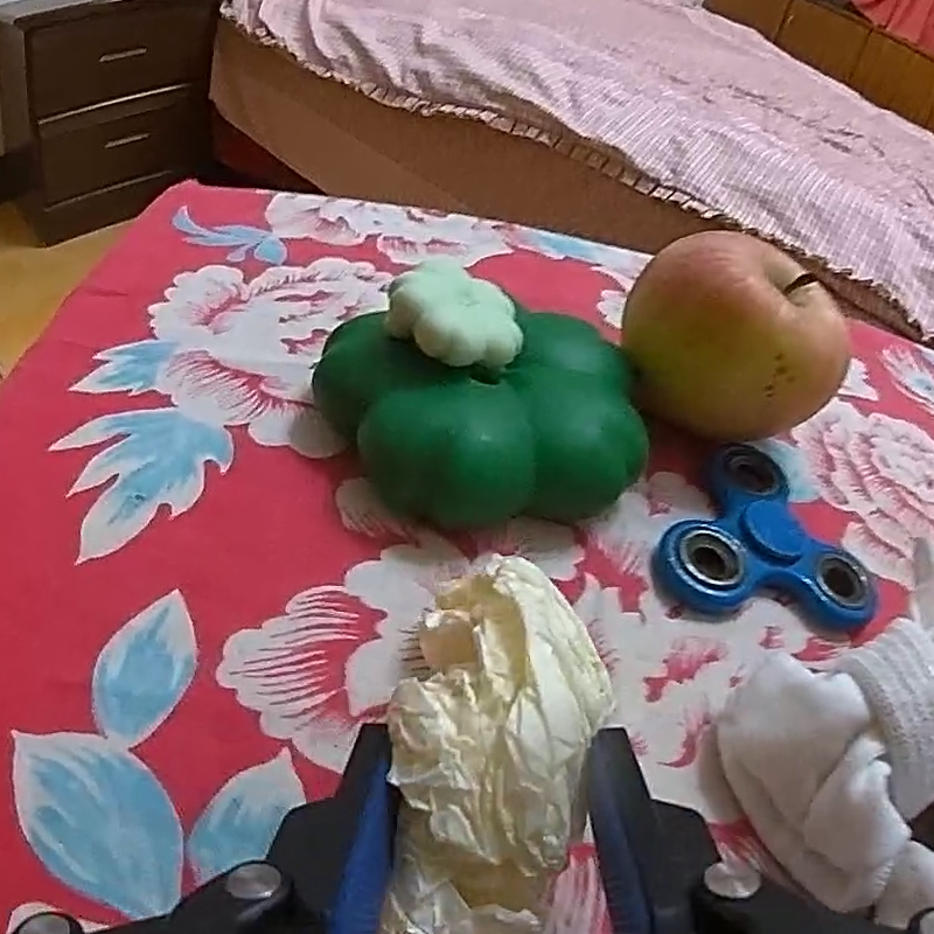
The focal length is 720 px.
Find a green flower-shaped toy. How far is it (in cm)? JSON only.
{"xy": [483, 416], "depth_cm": 17.5}
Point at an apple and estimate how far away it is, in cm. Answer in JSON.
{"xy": [734, 334], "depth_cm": 19.1}
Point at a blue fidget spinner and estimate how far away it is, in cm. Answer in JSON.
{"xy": [764, 556], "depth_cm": 19.5}
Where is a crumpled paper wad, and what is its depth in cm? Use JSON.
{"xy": [489, 737], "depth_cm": 11.2}
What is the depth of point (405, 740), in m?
0.110
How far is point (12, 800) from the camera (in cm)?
11.7
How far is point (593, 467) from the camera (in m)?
0.184
